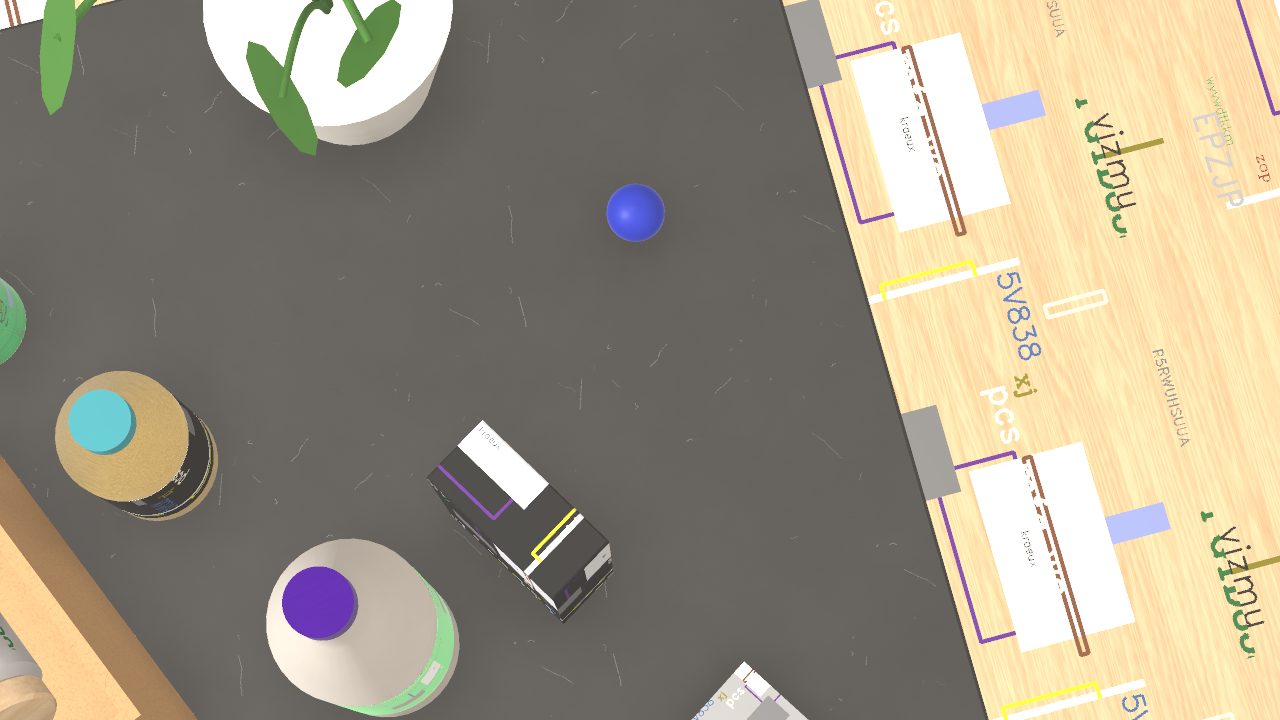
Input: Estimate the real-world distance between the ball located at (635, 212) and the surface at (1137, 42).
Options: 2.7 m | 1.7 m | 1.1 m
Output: 1.1 m
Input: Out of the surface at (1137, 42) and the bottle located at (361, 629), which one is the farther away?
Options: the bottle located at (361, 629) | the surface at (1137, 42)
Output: the surface at (1137, 42)
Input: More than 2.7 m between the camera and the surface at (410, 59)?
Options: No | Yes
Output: No
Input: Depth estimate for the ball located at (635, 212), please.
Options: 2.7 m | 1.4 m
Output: 1.4 m
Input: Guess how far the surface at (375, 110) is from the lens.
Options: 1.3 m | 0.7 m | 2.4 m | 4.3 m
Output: 1.3 m
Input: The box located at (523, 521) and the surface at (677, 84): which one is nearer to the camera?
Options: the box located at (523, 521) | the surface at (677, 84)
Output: the box located at (523, 521)
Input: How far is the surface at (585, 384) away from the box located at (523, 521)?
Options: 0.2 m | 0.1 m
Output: 0.2 m
